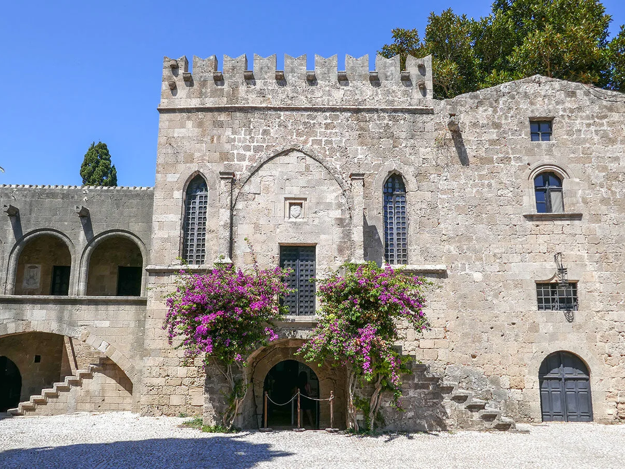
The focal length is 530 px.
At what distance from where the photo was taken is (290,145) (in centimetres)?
1493

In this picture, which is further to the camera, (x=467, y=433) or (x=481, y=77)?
(x=481, y=77)

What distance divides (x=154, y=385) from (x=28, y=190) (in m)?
7.49

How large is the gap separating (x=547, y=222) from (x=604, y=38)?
33.1 ft

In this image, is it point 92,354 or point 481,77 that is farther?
point 481,77

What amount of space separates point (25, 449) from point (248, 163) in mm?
8498

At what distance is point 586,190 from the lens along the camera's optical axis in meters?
14.6

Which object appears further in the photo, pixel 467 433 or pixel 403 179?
pixel 403 179

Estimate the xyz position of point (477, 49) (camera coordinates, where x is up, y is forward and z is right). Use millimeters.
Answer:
(7454, 21529, 6675)

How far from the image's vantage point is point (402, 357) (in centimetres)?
1224

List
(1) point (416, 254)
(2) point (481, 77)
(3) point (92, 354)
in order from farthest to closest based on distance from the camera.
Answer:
(2) point (481, 77) > (3) point (92, 354) > (1) point (416, 254)

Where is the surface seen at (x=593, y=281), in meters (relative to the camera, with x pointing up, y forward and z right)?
(-1.23, 14.09, 7.42)

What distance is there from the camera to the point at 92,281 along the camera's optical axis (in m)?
17.4

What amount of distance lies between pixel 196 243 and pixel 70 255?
19.5ft

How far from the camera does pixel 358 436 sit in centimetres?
1181

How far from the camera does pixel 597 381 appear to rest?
536 inches

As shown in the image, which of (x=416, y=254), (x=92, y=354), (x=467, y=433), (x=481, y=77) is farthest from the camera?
(x=481, y=77)

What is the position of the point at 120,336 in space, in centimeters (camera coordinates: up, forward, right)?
(-291, 1522, -548)

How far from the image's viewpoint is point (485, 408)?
41.8 ft

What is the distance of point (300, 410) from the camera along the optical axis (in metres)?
13.3

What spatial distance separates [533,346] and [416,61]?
8.52 metres

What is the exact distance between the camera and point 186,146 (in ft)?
49.3

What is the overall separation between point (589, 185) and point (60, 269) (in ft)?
54.5
